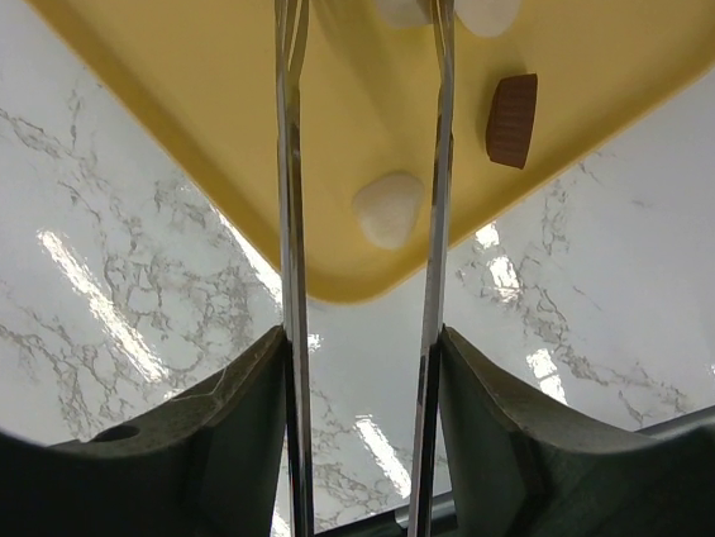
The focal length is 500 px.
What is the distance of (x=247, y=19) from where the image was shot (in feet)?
0.649

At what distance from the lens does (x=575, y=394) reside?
0.887ft

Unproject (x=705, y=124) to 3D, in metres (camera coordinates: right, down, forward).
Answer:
(0.151, -0.062, 0.209)

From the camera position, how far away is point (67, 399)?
11.15 inches

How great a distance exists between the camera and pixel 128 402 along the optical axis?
282 mm

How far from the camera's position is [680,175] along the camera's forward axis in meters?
0.219

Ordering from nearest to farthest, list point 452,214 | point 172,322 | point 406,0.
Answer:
1. point 406,0
2. point 452,214
3. point 172,322

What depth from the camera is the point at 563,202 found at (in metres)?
0.226

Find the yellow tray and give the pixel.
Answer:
(156, 52)

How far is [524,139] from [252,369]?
0.140 meters

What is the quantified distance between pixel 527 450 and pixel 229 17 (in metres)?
0.196

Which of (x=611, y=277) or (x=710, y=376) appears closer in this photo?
(x=611, y=277)

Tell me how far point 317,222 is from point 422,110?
0.224ft

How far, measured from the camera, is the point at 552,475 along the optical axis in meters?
0.055

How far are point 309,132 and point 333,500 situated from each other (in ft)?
0.740

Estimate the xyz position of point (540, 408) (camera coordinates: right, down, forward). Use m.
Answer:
(0.032, 0.024, 0.085)

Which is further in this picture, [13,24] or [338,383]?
[338,383]

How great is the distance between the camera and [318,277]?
241mm
